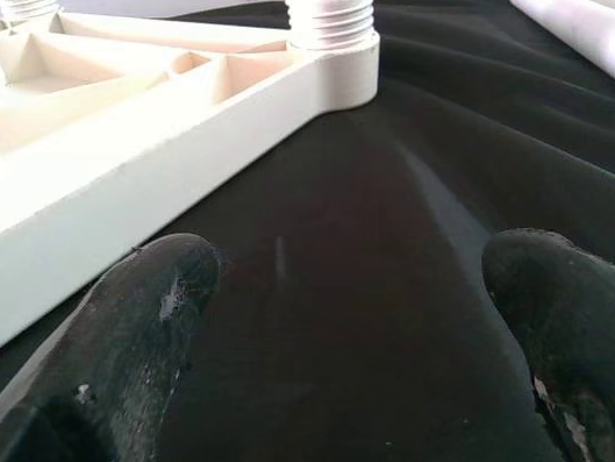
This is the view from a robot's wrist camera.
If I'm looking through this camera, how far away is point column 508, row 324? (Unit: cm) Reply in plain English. From the lens, point column 508, row 324 is about 9.1 centimeters away.
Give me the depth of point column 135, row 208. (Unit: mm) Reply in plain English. Along the camera's viewing axis, point column 135, row 208 is 189 millimeters out.
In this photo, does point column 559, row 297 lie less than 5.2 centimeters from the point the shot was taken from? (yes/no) no
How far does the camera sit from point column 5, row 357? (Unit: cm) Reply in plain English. The camera is separated from point column 5, row 357 by 16.2 centimeters.
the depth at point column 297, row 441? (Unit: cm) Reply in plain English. From the viewpoint of this photo, point column 297, row 441 is 12.7 centimeters away.
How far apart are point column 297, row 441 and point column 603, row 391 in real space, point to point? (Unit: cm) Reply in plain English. Measured in 3D, the distance from point column 297, row 441 to point column 603, row 391 is 8.3 centimeters.
